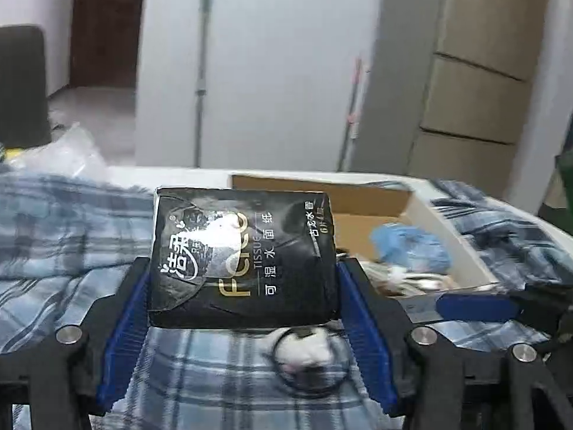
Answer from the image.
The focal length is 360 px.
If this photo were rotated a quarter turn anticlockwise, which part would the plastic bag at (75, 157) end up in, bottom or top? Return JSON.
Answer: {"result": "bottom"}
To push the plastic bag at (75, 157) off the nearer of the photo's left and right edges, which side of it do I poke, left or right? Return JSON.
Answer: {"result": "right"}
